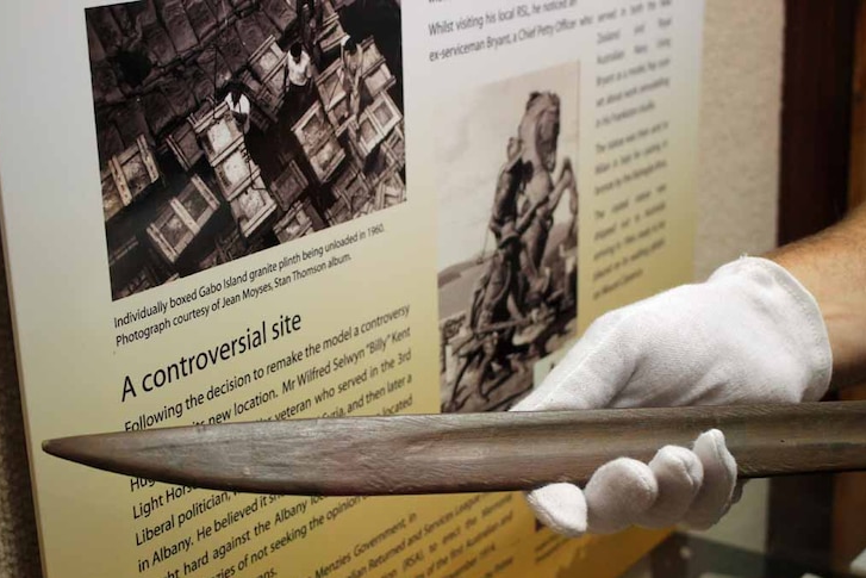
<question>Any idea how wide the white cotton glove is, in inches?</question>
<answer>4.6 inches</answer>
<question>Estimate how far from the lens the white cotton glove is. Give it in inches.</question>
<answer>39.5 inches</answer>
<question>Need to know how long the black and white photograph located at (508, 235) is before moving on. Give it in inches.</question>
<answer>8.3 inches</answer>
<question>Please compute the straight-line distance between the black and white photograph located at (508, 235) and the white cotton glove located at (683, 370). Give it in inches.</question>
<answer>6.9 inches</answer>
